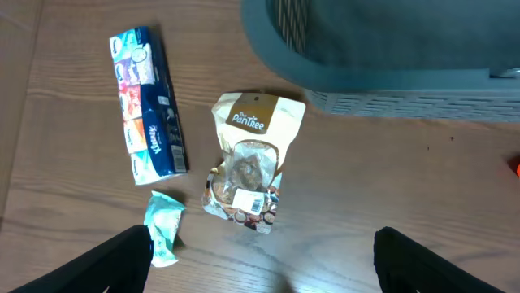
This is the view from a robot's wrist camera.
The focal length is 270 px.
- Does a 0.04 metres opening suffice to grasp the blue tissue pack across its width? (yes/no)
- No.
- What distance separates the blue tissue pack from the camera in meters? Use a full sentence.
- The blue tissue pack lies at roughly 0.429 metres from the camera.
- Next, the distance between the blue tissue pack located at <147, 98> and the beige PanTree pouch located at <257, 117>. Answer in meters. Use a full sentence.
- From the blue tissue pack located at <147, 98> to the beige PanTree pouch located at <257, 117> it is 0.183 metres.
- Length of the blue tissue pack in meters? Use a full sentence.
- Taking its longest dimension, the blue tissue pack measures about 0.263 metres.
